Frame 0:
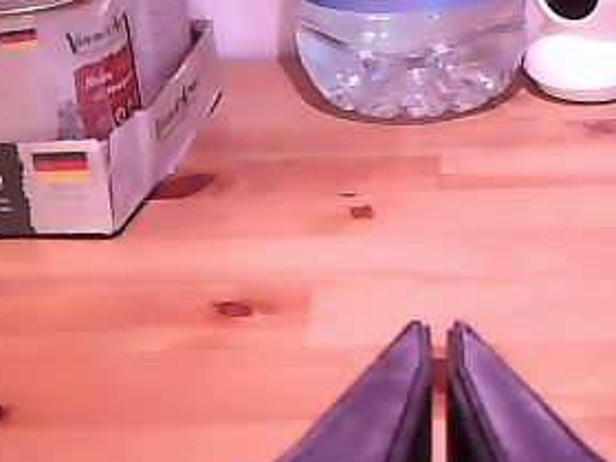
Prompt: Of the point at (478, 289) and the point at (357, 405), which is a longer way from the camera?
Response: point at (478, 289)

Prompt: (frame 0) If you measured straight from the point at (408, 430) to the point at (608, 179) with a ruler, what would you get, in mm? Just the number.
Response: 436

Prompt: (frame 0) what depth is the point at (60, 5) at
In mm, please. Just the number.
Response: 487

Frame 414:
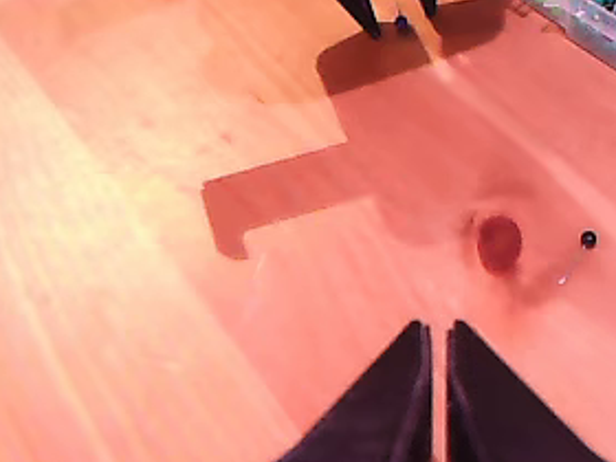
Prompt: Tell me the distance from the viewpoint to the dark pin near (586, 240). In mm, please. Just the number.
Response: 235

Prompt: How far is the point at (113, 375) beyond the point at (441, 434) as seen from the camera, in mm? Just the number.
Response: 131

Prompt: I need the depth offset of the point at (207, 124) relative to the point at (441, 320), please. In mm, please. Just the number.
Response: 49

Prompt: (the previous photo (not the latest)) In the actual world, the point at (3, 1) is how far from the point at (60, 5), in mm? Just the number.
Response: 30

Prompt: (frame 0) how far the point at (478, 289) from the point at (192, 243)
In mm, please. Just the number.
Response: 143

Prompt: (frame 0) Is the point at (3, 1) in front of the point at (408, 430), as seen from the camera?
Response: No

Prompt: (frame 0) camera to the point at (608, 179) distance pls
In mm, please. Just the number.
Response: 509

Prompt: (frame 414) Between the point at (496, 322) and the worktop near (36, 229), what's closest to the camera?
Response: point at (496, 322)

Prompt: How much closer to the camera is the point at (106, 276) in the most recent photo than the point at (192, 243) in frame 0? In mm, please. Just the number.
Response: 225

